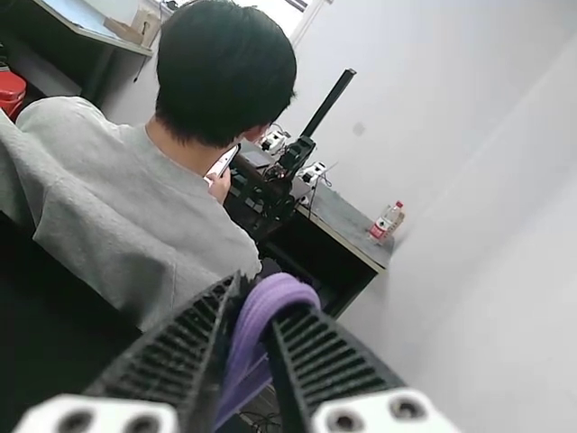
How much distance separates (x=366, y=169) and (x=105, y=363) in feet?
6.312

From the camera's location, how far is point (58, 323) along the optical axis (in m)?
0.510

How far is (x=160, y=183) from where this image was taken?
59.6cm

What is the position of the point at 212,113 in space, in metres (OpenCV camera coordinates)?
(-0.100, -0.140, 0.578)

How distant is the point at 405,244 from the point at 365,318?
454 millimetres

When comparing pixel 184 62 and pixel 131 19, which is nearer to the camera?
pixel 184 62

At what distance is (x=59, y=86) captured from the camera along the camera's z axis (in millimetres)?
2552

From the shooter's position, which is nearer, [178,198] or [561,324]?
[178,198]

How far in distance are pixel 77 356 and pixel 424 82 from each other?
2046 millimetres

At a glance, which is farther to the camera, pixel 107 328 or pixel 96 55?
pixel 96 55

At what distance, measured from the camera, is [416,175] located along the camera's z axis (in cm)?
218.4

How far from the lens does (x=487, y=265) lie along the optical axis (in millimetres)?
1503

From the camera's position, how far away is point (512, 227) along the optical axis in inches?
59.61

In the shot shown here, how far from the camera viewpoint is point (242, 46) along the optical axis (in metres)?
0.553

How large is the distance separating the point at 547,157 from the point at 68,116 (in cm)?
167.6

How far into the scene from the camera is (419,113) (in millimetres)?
2122

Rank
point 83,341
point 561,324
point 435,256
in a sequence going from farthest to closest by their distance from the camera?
point 435,256 > point 561,324 > point 83,341

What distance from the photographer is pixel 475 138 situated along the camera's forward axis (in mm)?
2069

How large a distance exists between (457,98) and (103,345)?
2.032 metres

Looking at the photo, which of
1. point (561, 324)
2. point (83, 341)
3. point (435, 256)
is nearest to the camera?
point (83, 341)

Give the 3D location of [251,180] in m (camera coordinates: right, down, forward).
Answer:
(-0.108, -0.107, 1.379)

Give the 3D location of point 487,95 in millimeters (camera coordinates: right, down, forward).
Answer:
(1005, -577, 2020)

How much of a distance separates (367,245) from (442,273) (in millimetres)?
338
